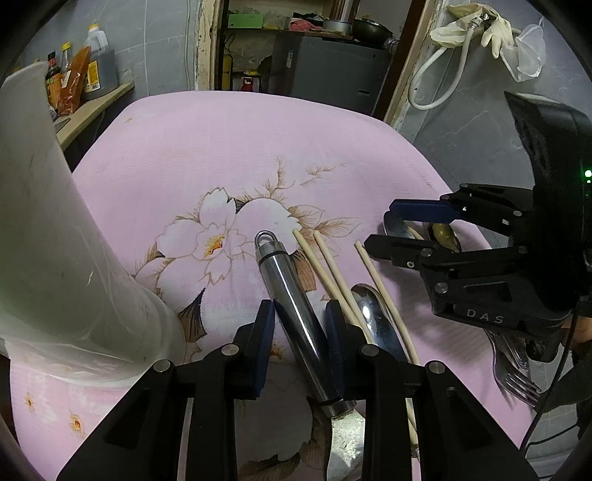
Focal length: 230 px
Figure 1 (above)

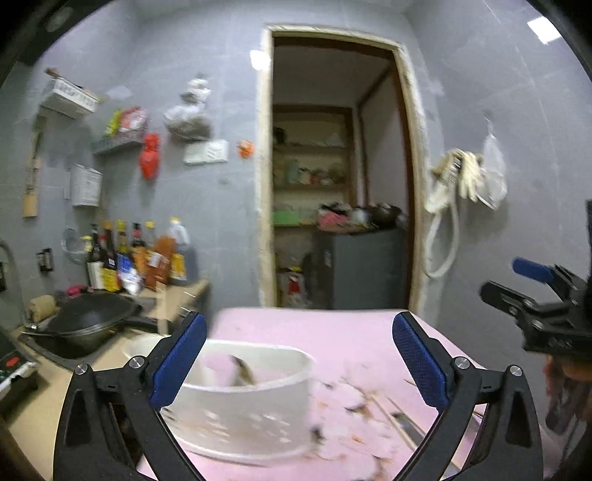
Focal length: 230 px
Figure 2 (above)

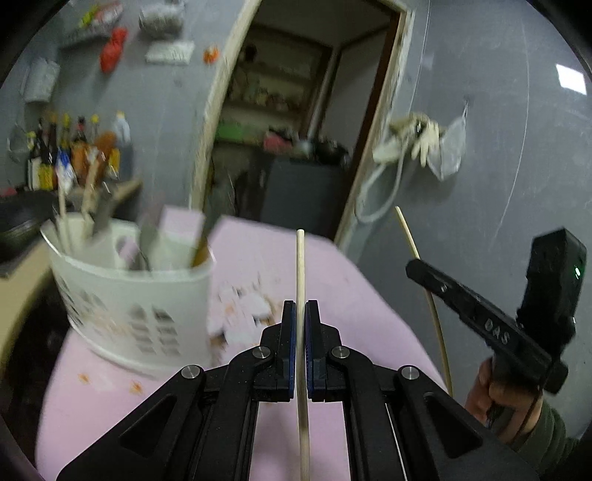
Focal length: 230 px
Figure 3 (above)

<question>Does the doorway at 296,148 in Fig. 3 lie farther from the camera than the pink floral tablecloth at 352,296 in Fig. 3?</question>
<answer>Yes.</answer>
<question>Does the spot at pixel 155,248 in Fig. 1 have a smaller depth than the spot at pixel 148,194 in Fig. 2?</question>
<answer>Yes.</answer>
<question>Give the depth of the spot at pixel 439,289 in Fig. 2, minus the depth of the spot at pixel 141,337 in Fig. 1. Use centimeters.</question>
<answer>88.6cm.</answer>
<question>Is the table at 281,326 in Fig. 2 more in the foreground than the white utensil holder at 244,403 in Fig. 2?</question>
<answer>No.</answer>
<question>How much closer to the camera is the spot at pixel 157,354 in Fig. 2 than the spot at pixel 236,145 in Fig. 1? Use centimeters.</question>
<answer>13.6cm.</answer>
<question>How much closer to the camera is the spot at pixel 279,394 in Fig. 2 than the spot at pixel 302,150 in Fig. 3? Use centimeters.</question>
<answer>133.3cm.</answer>
